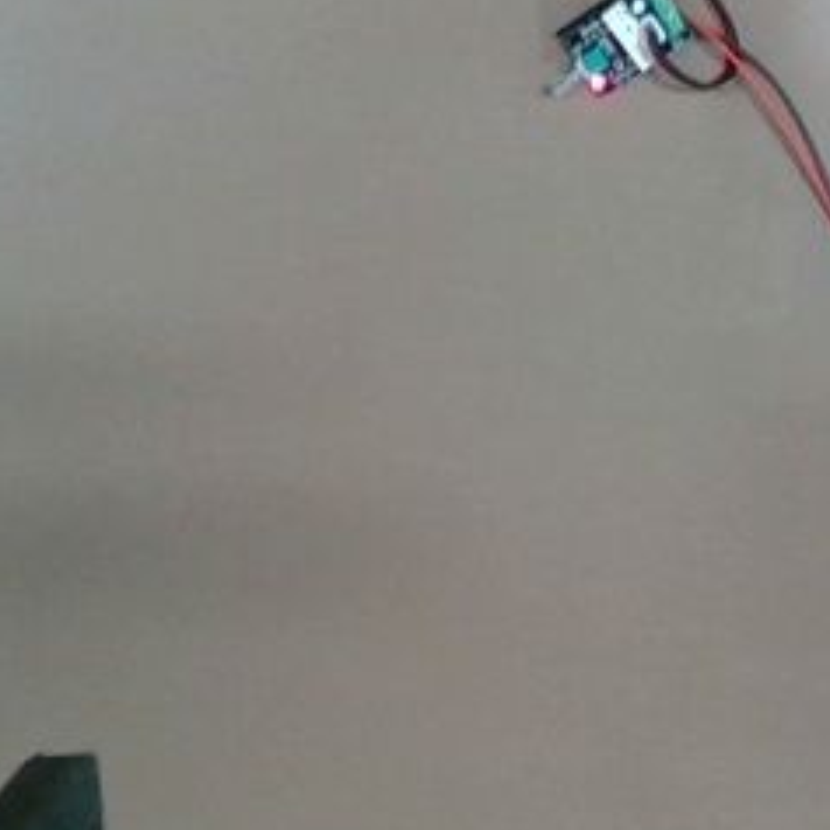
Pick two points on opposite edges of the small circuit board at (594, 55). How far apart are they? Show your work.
Actual span ~ 6.3 cm
Opposite edges: (552, 84), (672, 4)
Apparent span = sqrt((672 - 552)**2 + (84 - 4)**2) = 144 px
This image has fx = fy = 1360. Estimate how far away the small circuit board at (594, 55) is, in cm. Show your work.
Distance from the camera = focal length * actual span / apparent span = 1360 * 6.3 / 144 = 59.5 cm
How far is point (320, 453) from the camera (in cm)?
61.0
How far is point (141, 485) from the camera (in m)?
0.61
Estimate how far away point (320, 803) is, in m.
0.62
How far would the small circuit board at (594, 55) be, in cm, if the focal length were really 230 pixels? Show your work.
Distance from the camera = focal length * actual span / apparent span = 230 * 6.3 / 144 = 10.1 cm
